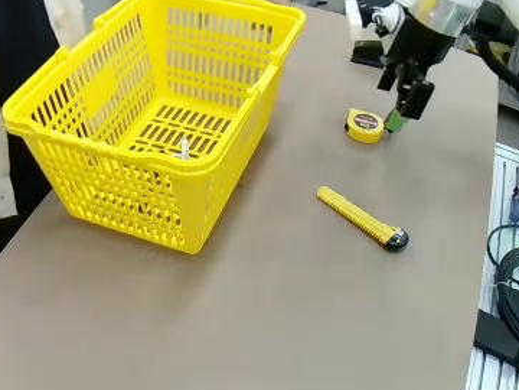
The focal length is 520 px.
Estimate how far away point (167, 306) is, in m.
0.59
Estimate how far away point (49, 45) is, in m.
0.67
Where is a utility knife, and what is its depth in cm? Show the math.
Location: (361, 218)
Edge pixels: (317, 195), (405, 245)
Size in pixels = √((405 − 317)² + (245 − 195)²) = 101 px
Physical size ≈ 13.8 cm
Depth = focal length × physical size ÷ size in pixels = 520 × 13.8 ÷ 101 = 71.0 cm
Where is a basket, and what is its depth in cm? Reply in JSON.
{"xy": [159, 110], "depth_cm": 79.1}
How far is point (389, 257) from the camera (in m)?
0.67
